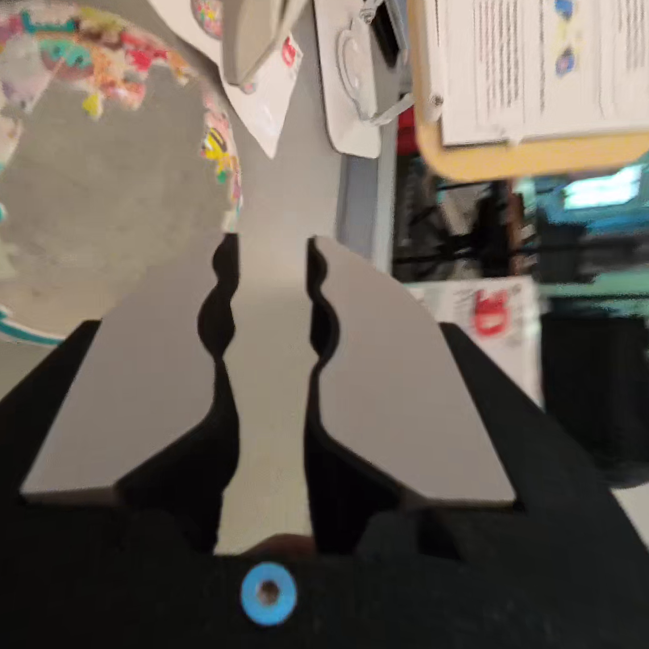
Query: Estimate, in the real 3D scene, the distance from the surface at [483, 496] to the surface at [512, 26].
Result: around 51.0 cm
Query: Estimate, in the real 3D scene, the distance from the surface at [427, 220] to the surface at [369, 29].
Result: around 249.9 cm
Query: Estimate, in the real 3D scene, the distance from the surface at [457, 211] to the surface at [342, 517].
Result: around 438.8 cm
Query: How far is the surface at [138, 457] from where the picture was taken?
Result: around 6.6 cm
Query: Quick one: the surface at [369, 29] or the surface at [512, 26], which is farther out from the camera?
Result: the surface at [369, 29]
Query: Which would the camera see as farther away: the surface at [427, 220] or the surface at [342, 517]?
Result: the surface at [427, 220]
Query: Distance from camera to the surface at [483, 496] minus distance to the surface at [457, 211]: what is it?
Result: around -410.5 cm
